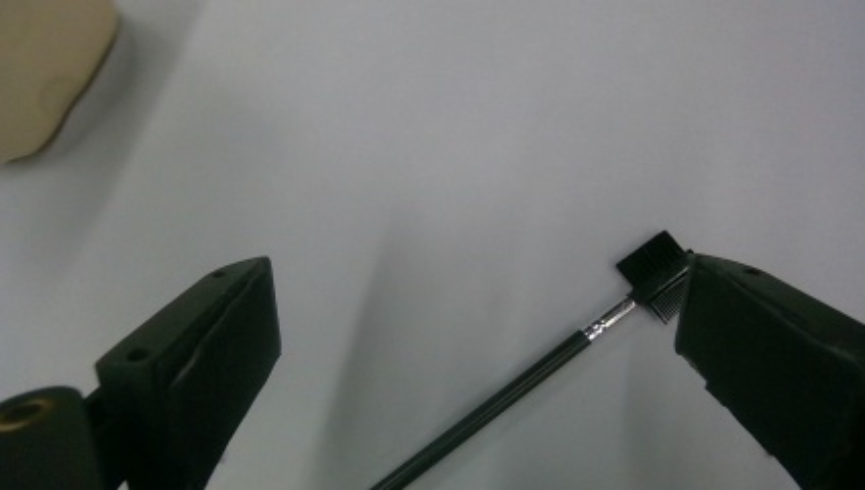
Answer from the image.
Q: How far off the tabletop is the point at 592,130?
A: 0.0 centimetres
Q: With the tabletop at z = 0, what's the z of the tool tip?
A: 4.1 centimetres
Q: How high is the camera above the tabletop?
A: 15.3 centimetres
